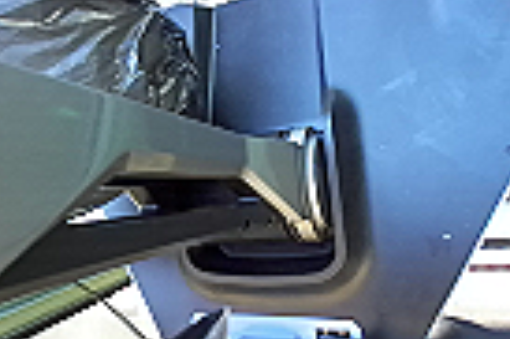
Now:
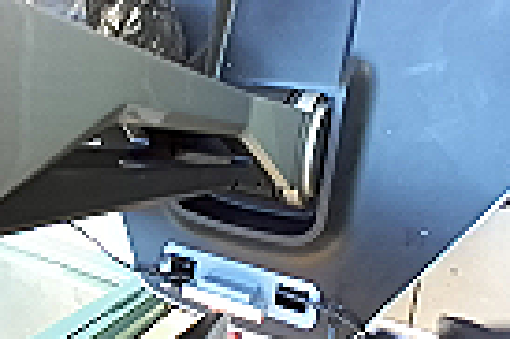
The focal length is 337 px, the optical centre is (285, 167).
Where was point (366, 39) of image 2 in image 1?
[338, 71]
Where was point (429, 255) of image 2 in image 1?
[459, 259]
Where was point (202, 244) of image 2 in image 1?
[228, 305]
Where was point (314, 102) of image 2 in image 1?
[304, 136]
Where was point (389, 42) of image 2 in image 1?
[358, 69]
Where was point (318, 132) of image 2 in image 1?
[315, 162]
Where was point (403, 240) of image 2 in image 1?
[429, 250]
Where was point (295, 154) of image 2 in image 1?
[299, 187]
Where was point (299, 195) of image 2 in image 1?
[313, 228]
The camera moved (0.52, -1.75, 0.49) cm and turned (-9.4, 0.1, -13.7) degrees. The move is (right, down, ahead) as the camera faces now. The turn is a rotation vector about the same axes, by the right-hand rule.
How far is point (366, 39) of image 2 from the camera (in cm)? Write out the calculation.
Match in image 1: (338, 71)
Lens distortion: small
Corrected for the turn = (338, 71) rotated by (9.4, -0.1, 13.7) degrees = (370, 25)
Parallax in y = 25 - 39 = -14 px
Pixels from centre = 25 - 167 = -142 px
Depth = (focal length × move down - pixels from centre × move ahead) / parallax = (337 × (-1.75) - (-142) × 0.49) / (-14) = (-589.75 - (-69.58)) / (-14) = -520.17 / (-14) = 37.2 cm
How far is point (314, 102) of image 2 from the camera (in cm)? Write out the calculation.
Match in image 1: (304, 136)
Lens distortion: small
Corrected for the turn = (304, 136) rotated by (9.4, -0.1, 13.7) degrees = (318, 85)
Parallax in y = 85 - 102 = -17 px
Pixels from centre = 85 - 167 = -82 px
Depth = (focal length × move down - pixels from centre × move ahead) / parallax = (337 × (-1.75) - (-82) × 0.49) / (-17) = (-589.75 - (-40.18)) / (-17) = -549.57 / (-17) = 32.3 cm
